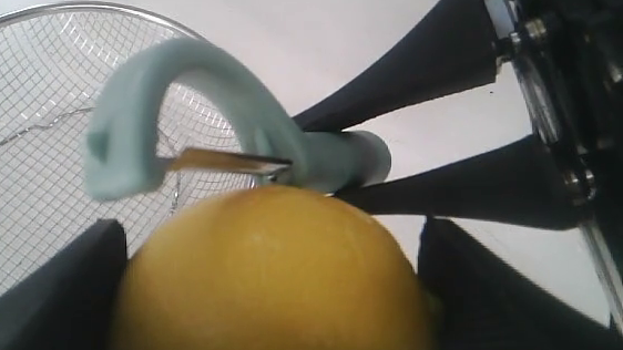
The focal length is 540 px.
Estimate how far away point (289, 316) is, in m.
0.087
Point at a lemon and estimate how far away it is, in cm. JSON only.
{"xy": [269, 294], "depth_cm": 8.8}
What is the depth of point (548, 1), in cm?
13.2
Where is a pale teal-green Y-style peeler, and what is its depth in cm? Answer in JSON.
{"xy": [328, 163], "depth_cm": 15.2}
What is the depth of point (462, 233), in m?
0.108
